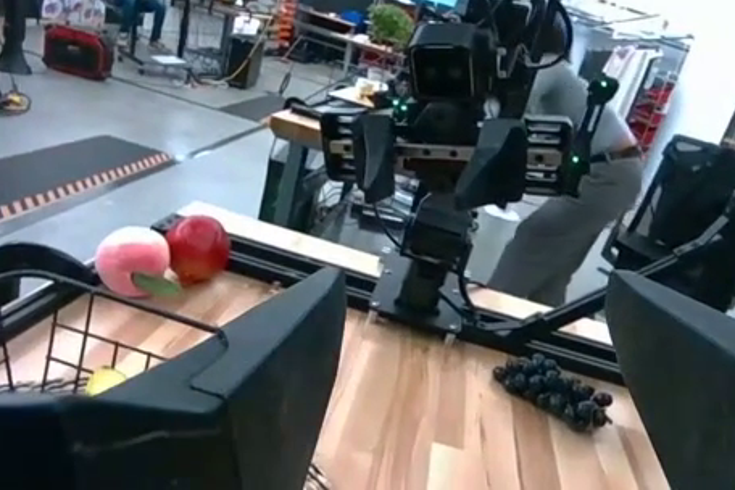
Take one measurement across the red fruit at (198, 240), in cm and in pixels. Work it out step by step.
Actual size ≈ 8.3 cm
Edge pixels: (194, 217), (205, 281)
Size in the image = √((205 − 194)² + (281 − 217)²) = 65 px
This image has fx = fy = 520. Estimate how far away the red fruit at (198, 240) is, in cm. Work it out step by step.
Distance from the camera = focal length × actual size ÷ size in the image = 520 × 8.3 ÷ 65 = 66.4 cm
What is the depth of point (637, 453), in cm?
59.4
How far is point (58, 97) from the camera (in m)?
3.918
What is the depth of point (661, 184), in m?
2.572
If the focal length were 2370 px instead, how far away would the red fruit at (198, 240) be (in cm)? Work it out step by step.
Distance from the camera = focal length × actual size ÷ size in the image = 2370 × 8.3 ÷ 65 = 302.6 cm
